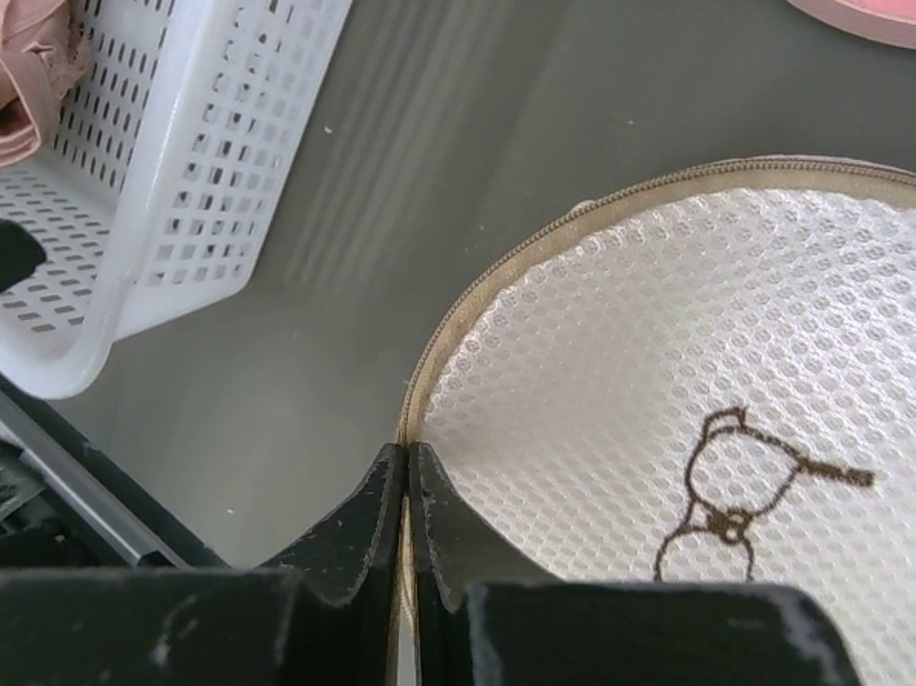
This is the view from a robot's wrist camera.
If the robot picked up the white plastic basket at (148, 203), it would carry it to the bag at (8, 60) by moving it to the left in the frame.
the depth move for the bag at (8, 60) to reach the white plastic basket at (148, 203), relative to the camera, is closer
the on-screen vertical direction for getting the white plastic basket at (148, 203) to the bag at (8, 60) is up
